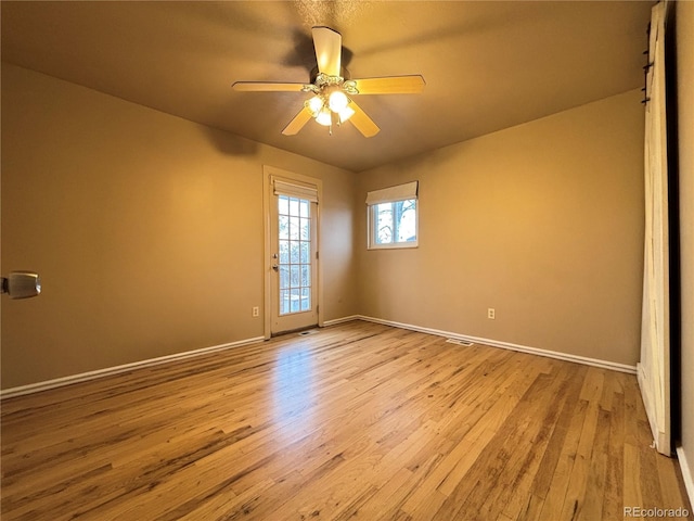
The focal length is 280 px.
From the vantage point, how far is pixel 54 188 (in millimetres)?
2184

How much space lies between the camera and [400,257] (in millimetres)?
4020

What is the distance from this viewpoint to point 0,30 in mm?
1726

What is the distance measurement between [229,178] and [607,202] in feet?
12.3

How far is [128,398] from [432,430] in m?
2.12

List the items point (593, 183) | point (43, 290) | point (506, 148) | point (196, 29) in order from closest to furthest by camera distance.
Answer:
1. point (196, 29)
2. point (43, 290)
3. point (593, 183)
4. point (506, 148)

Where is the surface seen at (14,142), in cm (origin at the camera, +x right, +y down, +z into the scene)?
(-245, -87, 203)

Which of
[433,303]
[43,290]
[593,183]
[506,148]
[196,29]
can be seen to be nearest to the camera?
[196,29]

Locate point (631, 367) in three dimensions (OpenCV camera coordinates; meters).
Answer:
(2.44, 0.92, 2.36)

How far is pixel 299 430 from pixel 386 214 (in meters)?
3.30

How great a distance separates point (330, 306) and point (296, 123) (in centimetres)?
269

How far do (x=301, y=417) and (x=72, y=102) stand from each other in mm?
3051

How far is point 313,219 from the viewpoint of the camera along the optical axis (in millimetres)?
4000

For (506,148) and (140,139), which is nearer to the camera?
(140,139)

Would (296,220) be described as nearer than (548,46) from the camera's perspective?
No

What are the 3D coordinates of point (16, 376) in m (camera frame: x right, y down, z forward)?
(-2.44, 0.85, 2.03)

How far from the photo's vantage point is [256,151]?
11.0 feet

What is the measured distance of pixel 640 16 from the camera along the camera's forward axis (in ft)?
5.31

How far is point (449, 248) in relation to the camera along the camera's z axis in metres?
3.50

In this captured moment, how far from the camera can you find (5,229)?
2008 millimetres

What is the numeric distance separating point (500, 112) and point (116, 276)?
3.90 m

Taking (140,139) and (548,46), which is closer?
(548,46)

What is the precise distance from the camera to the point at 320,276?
407 cm
